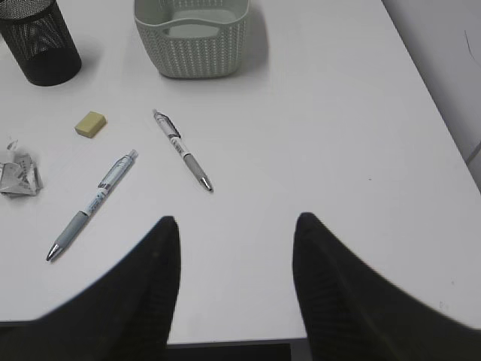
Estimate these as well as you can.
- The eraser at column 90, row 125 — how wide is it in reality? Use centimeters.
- 3.4 centimeters
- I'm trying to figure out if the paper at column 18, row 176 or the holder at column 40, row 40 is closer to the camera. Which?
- the paper
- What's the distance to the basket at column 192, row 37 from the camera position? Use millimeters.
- 451 millimeters
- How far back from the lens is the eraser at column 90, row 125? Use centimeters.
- 45.0 centimeters
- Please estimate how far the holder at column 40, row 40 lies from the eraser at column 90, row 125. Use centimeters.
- 12.8 centimeters
